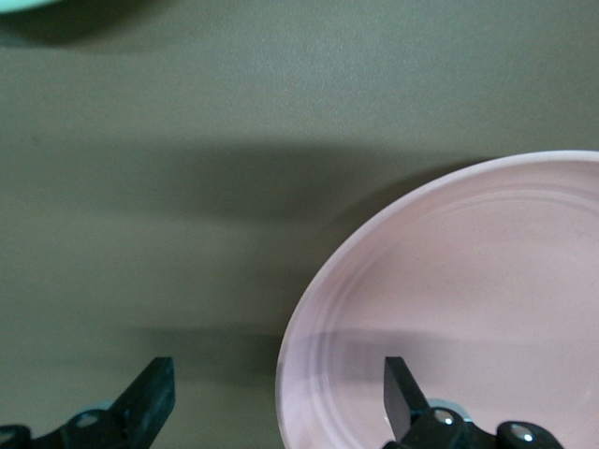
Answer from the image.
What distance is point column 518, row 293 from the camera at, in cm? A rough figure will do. 15 cm
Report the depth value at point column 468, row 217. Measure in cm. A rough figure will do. 14 cm
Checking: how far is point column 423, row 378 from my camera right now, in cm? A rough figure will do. 17 cm
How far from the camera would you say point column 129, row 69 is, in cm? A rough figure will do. 14 cm
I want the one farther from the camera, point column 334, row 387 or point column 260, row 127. point column 334, row 387
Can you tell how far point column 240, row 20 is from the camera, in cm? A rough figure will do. 13 cm
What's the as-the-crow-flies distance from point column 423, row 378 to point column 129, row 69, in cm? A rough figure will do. 18 cm
